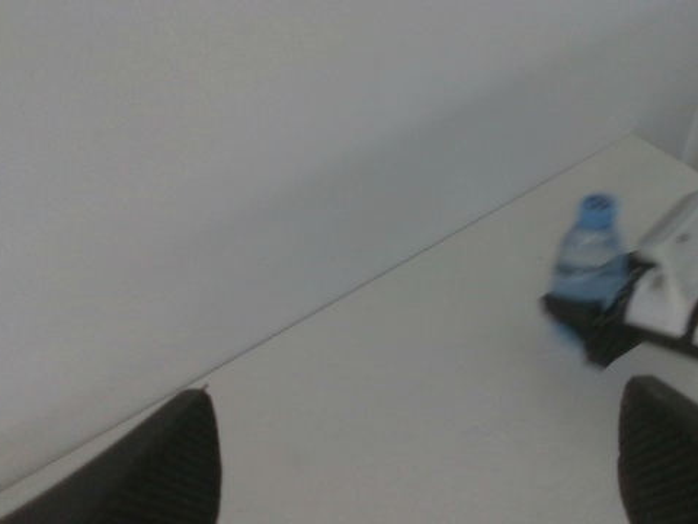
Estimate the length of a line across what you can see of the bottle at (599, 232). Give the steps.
Real span ≈ 10.0 cm
Edges: (584, 300), (608, 195)
Apparent span = √((608 − 584)² + (300 − 195)²) = 108 px
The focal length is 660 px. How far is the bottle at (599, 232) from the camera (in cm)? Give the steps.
Distance from the camera = focal length × real span ÷ apparent span = 660 × 10.0 ÷ 108 = 61.1 cm
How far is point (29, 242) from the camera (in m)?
0.487
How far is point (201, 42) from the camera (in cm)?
47.8
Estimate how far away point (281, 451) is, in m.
0.655
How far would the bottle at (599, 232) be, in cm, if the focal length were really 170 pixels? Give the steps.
Distance from the camera = focal length × real span ÷ apparent span = 170 × 10.0 ÷ 108 = 15.7 cm
